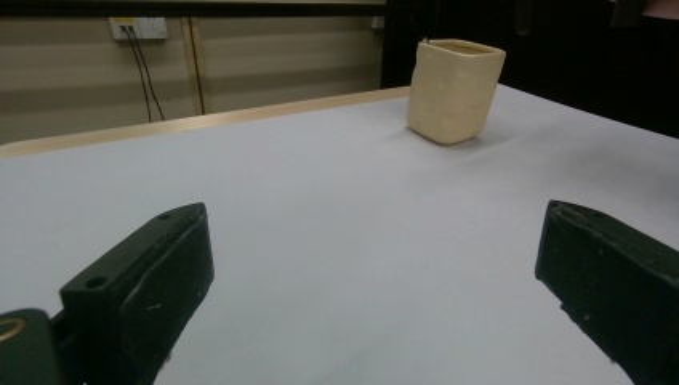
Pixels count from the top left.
(1) What's the distance between the point at (340, 138) and the point at (55, 143), in millimetres?
Solution: 342 mm.
(2) So how far away from us is the cup @ (454, 90) in this picture, in millimetres?
Solution: 386 mm.
(3) The point at (156, 366) is it farther from camera than the point at (55, 143)?
Solution: No.
(4) So how far away from us is the point at (332, 231) in this picture, in millimetres?
Solution: 278 mm.
(5) Estimate the camera's range to the point at (340, 138). Answer in millimetres.
Solution: 427 mm.
(6) Estimate how far the point at (156, 366) lies from the cup @ (454, 90) in the physical scene. Answer in millimetres.
Solution: 388 mm.
(7) Am I right that the point at (239, 66) is closer to the camera than the point at (522, 21), or not?
Solution: No.
(8) Tell me how far into the scene the point at (346, 29) sits, measured from the camera. Answer in millimetres.
Solution: 1740 mm.
